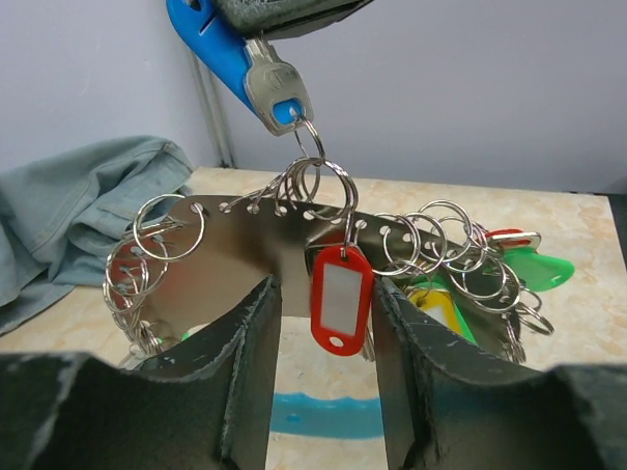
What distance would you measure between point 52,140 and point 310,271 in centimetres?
56.5

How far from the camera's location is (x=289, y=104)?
0.381ft

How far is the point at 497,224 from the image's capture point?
514 mm

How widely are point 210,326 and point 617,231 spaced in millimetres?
555

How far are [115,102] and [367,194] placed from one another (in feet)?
1.392

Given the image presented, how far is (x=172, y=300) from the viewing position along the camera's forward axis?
161 millimetres

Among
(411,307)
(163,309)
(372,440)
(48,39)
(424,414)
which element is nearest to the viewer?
(424,414)

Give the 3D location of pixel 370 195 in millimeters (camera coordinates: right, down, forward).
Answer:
(89, -61, 629)

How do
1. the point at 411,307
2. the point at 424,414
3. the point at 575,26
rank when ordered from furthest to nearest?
the point at 575,26 > the point at 411,307 > the point at 424,414

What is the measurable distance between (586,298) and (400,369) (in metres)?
0.392

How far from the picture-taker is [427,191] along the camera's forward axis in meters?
0.616

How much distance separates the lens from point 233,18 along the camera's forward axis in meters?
0.101

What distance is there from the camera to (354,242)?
0.457 feet

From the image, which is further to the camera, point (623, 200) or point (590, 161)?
point (590, 161)

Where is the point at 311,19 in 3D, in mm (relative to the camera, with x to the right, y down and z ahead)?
(-1, -67, 125)

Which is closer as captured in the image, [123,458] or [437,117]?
[123,458]

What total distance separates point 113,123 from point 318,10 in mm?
622

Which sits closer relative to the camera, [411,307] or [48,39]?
[411,307]

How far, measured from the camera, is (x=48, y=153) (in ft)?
1.836

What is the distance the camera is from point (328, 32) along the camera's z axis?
65.0cm

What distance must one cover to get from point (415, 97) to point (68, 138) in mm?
523

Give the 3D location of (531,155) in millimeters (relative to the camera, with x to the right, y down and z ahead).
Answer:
(338, -124, 615)

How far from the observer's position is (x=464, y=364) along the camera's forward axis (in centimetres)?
7.2
